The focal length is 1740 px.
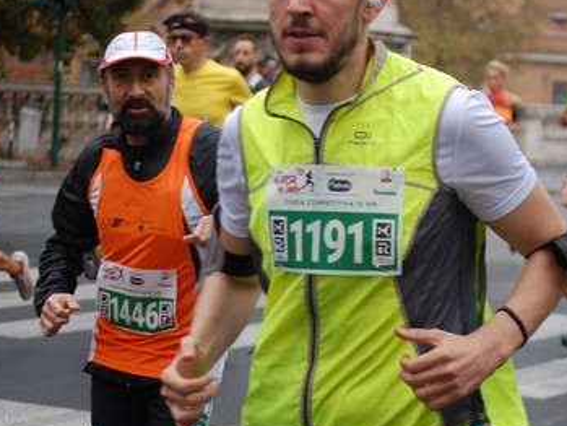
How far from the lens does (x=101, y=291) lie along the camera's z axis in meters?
5.59

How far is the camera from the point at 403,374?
3315mm

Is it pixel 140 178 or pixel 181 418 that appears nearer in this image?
pixel 181 418

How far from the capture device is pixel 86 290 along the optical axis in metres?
14.7

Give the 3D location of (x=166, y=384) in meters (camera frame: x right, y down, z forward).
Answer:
(-0.24, 0.36, 3.63)

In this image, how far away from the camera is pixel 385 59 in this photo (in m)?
3.75

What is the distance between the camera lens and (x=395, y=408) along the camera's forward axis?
359 centimetres

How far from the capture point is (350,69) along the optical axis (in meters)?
3.65

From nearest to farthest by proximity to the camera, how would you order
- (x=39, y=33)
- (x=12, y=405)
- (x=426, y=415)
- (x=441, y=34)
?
(x=426, y=415) → (x=12, y=405) → (x=39, y=33) → (x=441, y=34)

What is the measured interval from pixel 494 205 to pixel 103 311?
7.41ft

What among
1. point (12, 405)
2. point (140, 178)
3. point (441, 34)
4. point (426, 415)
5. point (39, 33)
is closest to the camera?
point (426, 415)

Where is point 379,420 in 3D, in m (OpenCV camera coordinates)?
(0.20, 0.43, 3.59)

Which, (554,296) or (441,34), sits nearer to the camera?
(554,296)

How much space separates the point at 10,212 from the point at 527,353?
11069mm

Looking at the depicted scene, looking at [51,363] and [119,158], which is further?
[51,363]

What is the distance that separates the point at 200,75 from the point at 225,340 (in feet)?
29.0

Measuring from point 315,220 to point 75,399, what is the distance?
5.86 metres

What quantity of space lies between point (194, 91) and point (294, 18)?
9111mm

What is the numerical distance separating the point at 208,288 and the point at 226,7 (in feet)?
88.4

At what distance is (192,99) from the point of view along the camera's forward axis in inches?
494

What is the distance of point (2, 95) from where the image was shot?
31.6m

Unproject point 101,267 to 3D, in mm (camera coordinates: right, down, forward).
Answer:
(-586, 175, 5637)

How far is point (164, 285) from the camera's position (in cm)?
551
